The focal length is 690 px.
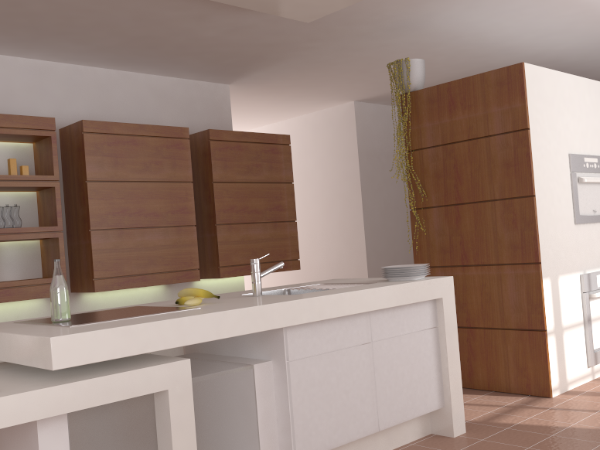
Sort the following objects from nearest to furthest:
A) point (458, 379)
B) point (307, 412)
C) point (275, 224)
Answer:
point (307, 412), point (458, 379), point (275, 224)

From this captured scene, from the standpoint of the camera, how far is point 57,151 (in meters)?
4.94

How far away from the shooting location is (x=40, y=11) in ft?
13.0

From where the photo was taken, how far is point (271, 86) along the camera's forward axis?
6372 millimetres

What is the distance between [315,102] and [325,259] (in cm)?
175

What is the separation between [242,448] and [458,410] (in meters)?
1.31

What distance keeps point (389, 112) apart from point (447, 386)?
478 cm

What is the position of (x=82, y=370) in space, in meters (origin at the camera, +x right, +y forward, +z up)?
(-0.75, 2.31, -0.50)

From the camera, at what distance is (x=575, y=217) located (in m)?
4.48

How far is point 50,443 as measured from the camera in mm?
2132

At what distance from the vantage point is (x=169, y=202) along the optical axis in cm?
515

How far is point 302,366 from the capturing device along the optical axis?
110 inches

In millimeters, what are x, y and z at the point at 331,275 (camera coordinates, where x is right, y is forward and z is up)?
(347, 7655, -565)

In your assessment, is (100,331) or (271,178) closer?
(100,331)

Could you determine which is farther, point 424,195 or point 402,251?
point 402,251

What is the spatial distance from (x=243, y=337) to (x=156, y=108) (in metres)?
3.14

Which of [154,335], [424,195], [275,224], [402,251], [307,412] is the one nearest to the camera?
[154,335]

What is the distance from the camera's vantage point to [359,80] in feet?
21.1

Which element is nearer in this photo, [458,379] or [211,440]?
[211,440]

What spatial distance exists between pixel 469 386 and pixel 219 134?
8.91 ft

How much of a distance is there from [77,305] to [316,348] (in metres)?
2.70

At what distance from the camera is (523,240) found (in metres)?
4.19

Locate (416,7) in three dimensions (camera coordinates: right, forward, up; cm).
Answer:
(75, 451, 141)
